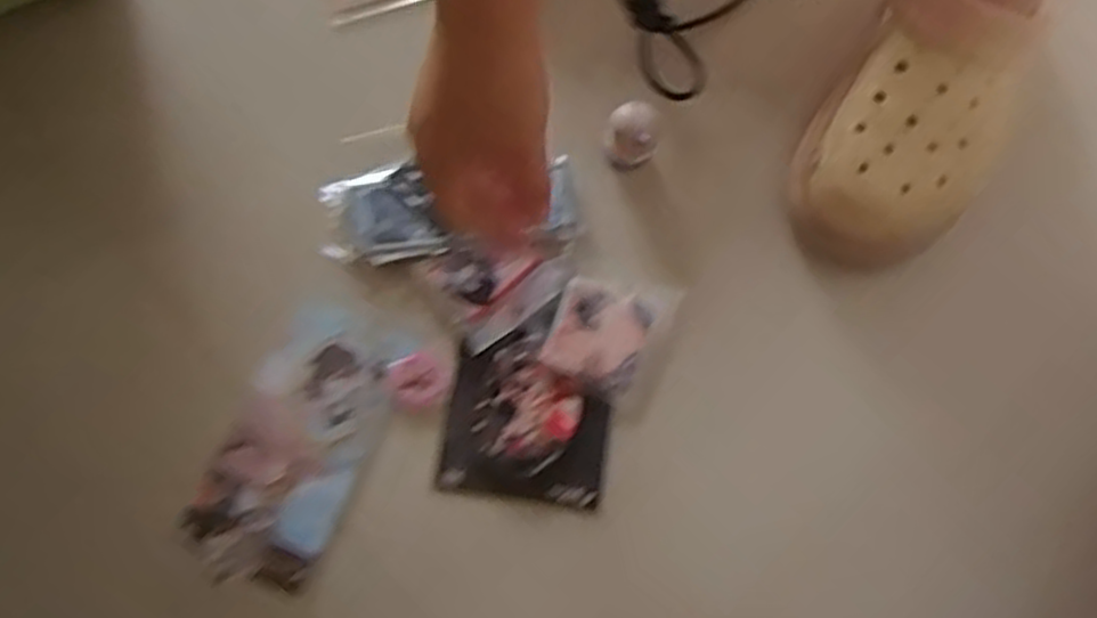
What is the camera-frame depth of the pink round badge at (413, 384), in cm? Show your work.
Edges: (385, 381), (449, 381)
Physical span parallel to the image plane ≈ 3.9 cm
Span in the image = 449 − 385 = 64 px
Focal length ≈ 890 px
Depth = focal length × physical span ÷ span in the image = 890 × 3.9 ÷ 64 = 54.2 cm
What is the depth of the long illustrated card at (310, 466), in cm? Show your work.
Edges: (356, 312), (222, 581)
Physical span parallel to the image plane ≈ 17.8 cm
Span in the image = √((356 − 222)² + (581 − 312)²) = 301 px
Depth = focal length × physical span ÷ span in the image = 890 × 17.8 ÷ 301 = 52.6 cm
